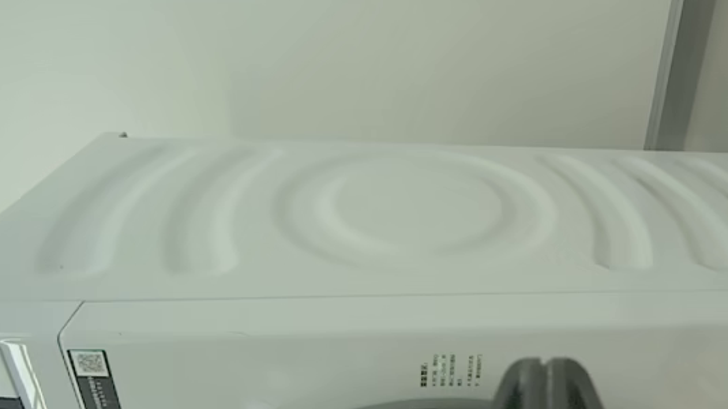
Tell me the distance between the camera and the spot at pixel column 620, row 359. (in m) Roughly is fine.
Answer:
0.44 metres.
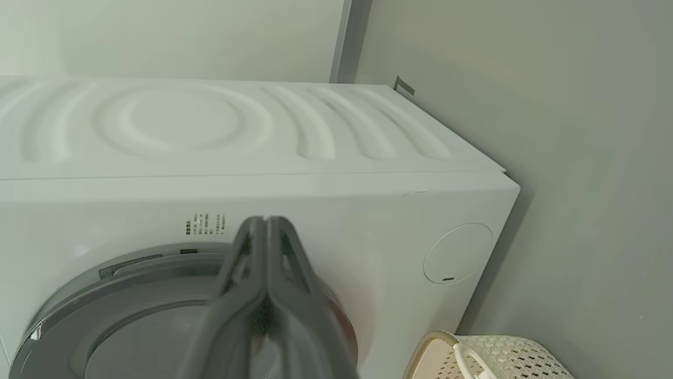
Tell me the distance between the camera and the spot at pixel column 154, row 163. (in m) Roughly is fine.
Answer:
0.49 metres.
